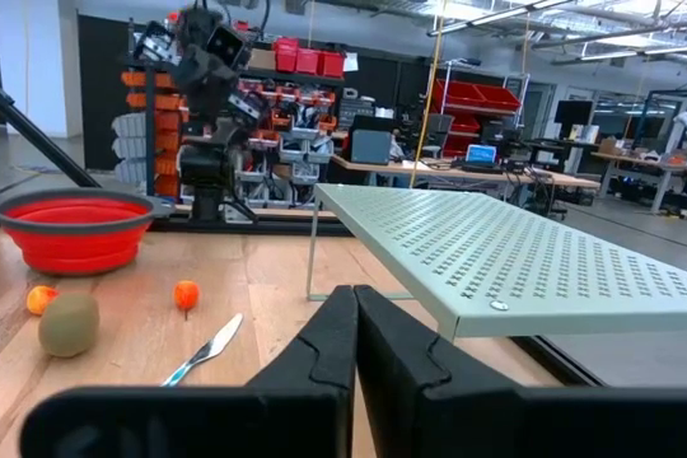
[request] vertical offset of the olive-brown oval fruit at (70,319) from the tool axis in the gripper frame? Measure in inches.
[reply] down: 5.8
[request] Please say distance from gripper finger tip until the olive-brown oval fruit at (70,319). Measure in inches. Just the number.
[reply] 13.7
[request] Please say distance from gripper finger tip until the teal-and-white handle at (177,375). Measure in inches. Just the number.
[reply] 11.9
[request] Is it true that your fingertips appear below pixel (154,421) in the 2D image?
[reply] no
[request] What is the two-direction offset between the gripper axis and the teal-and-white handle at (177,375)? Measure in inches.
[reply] left: 5.1 and down: 7.5
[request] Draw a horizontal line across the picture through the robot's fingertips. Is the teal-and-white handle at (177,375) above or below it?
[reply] below
